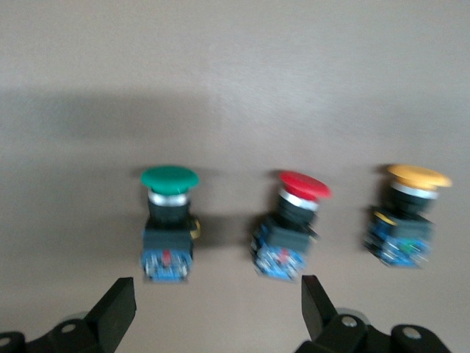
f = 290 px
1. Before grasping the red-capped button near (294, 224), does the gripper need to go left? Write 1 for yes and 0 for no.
0
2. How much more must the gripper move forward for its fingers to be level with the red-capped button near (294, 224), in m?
0.05 metres more.
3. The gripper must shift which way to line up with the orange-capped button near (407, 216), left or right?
I'm going with right.
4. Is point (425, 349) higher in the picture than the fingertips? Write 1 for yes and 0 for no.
0.
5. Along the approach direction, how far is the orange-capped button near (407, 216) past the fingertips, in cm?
Around 6 centimetres to go.
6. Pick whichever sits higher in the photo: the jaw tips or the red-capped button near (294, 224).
The red-capped button near (294, 224) is higher in the photo.
